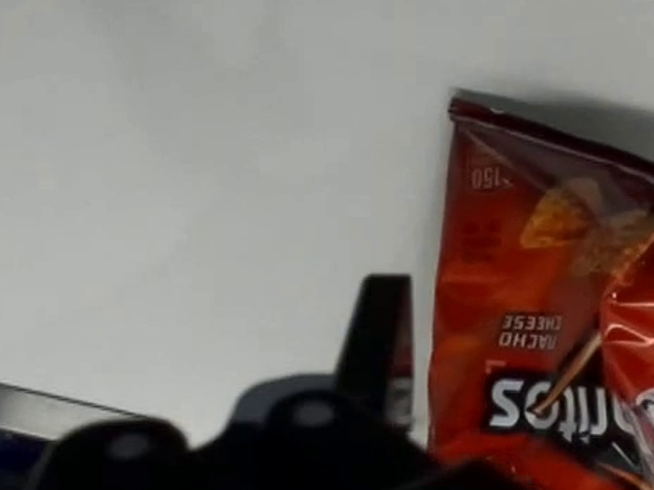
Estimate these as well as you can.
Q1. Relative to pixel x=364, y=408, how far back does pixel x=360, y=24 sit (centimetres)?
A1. 25.9 cm farther.

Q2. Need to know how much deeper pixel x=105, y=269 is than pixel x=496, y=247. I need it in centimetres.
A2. by 8.3 cm

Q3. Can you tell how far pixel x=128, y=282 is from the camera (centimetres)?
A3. Depth: 41.4 cm.

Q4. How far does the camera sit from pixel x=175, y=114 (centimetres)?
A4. The camera is 40.0 cm from pixel x=175, y=114.

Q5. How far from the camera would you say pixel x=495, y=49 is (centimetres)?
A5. Maybe 37.2 cm.

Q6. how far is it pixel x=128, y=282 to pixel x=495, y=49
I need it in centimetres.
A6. ~16.7 cm

